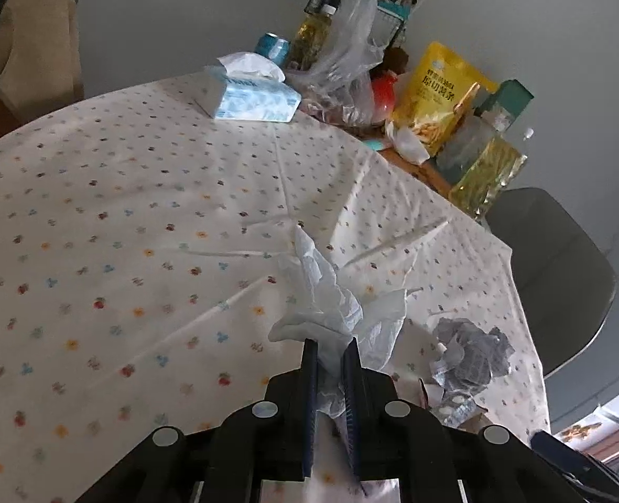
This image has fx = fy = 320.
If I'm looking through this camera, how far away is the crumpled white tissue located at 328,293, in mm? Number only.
143
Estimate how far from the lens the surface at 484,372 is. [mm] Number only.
215
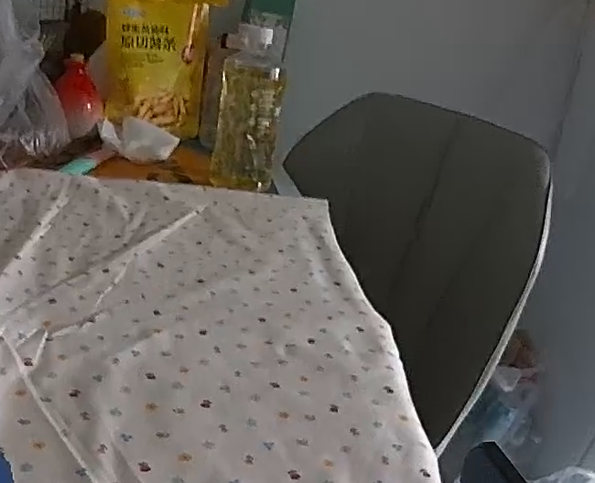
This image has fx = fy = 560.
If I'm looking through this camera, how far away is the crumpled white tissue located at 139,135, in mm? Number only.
892
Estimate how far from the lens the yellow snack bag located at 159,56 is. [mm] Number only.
905
